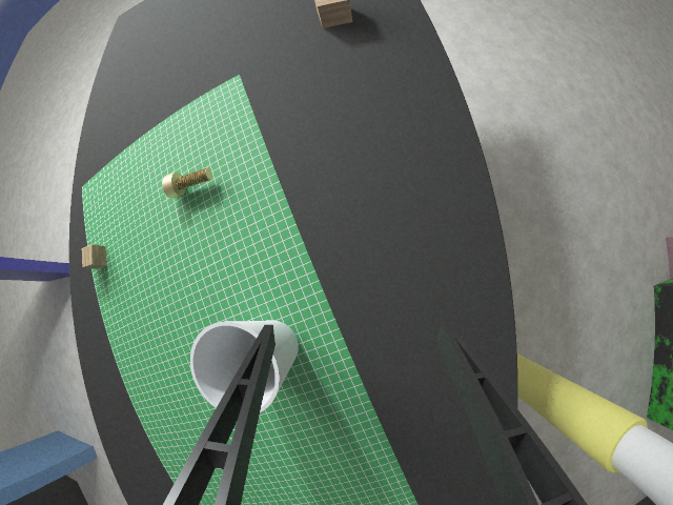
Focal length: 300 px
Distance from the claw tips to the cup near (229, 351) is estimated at 0.20m.
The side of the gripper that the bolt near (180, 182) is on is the left.
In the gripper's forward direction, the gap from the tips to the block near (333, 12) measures 0.31m.
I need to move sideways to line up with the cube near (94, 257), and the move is 0.34m to the left.
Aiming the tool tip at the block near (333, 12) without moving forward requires 0.01m to the left and 0.25m up.
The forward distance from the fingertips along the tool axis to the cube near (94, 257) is 0.21m.
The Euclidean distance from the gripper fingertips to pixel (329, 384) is 0.21m.
